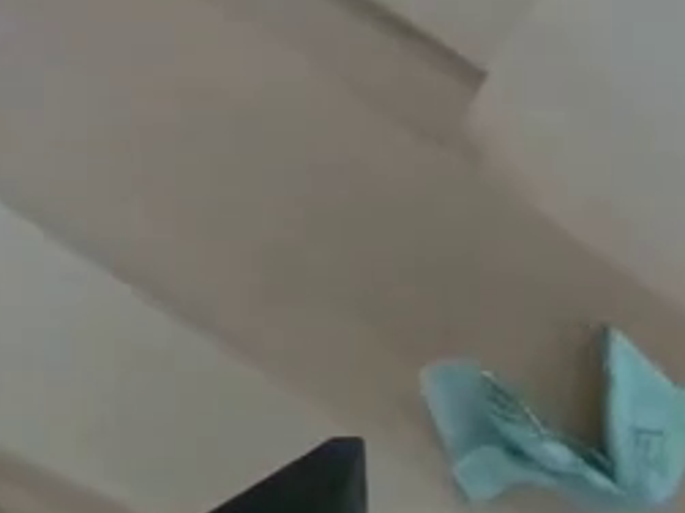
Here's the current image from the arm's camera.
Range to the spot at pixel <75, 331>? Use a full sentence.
Looking through the camera, the spot at pixel <75, 331> is about 15.8 cm away.
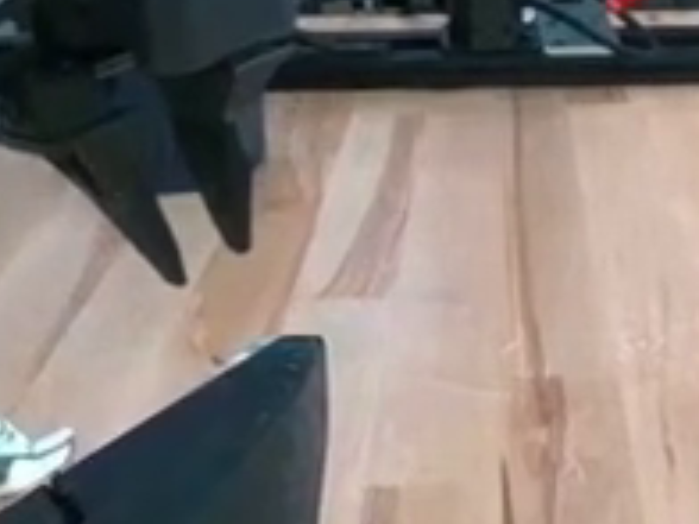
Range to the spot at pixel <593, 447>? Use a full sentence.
Looking through the camera, the spot at pixel <593, 447> is about 39.3 cm away.
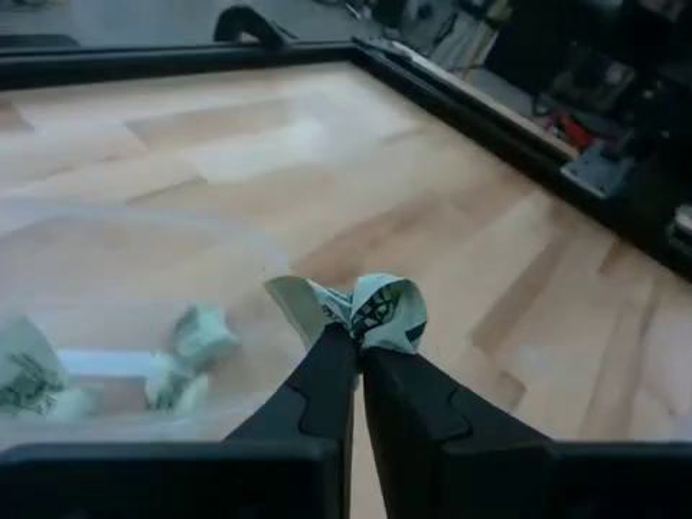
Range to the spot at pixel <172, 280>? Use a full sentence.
Looking through the camera, the spot at pixel <172, 280> is about 23.4 cm away.
